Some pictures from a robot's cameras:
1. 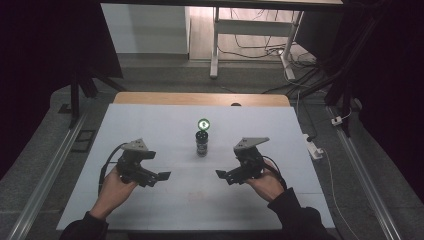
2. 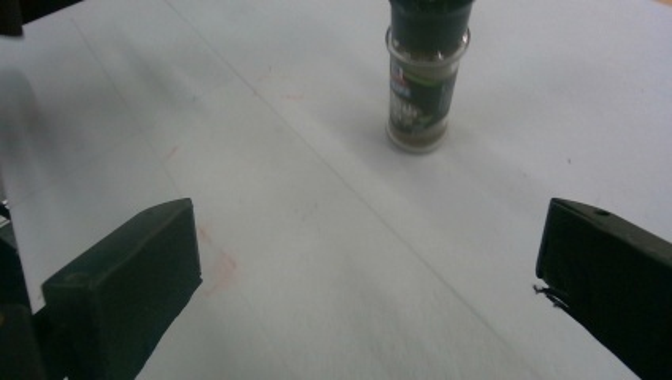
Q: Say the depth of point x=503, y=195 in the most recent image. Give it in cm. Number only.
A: 21.0
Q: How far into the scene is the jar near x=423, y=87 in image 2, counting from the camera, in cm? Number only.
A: 18.3
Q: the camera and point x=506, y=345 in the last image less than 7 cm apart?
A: No.
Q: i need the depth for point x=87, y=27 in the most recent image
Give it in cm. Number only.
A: 35.9
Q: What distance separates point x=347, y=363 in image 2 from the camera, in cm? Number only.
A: 17.3
